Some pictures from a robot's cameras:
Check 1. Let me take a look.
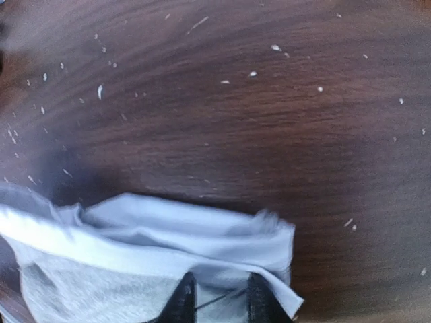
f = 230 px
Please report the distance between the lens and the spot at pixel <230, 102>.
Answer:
3.8 inches
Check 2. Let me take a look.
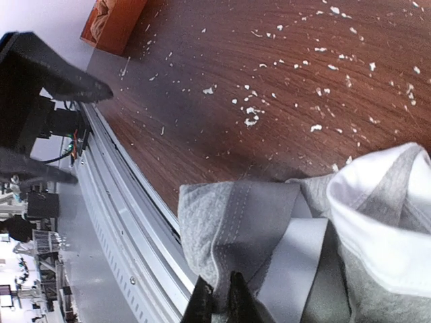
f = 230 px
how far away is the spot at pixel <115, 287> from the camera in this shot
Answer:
10.2 inches
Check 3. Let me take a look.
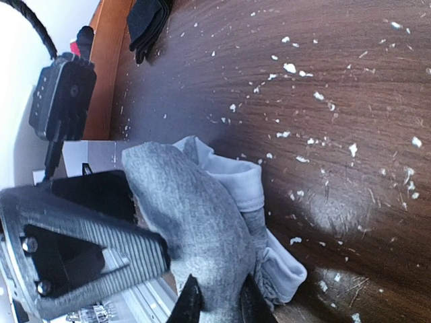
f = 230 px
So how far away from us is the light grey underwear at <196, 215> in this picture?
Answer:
3.2 inches
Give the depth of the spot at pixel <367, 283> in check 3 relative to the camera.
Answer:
2.6 inches
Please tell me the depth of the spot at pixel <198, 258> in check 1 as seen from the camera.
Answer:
3.7 inches
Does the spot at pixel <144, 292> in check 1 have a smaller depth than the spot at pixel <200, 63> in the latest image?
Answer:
yes
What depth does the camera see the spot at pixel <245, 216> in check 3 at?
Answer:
4.1 inches
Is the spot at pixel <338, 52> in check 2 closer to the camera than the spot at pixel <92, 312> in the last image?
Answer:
yes
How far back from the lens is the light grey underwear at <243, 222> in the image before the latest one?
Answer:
3.6 inches
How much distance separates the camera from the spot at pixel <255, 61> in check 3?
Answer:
4.3 inches
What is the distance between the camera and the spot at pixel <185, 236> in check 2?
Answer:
3.6 inches
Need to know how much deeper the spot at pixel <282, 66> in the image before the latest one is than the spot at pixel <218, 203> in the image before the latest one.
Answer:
1.4 inches
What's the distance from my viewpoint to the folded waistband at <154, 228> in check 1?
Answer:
4.0 inches
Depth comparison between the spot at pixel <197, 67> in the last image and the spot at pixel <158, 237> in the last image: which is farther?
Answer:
the spot at pixel <197, 67> in the last image
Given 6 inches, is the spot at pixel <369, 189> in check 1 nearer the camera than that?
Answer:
yes
